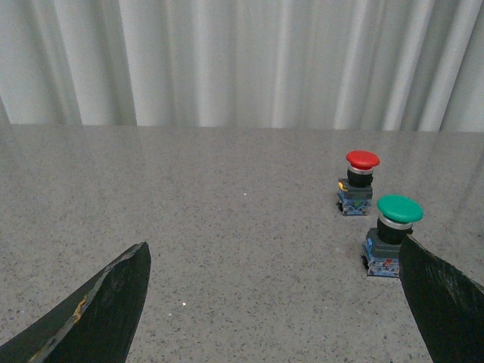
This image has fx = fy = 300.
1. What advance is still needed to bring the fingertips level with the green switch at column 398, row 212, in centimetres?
Around 13.6 centimetres.
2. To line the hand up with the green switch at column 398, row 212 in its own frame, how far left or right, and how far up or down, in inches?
5.0 inches to the right; 3.2 inches down.
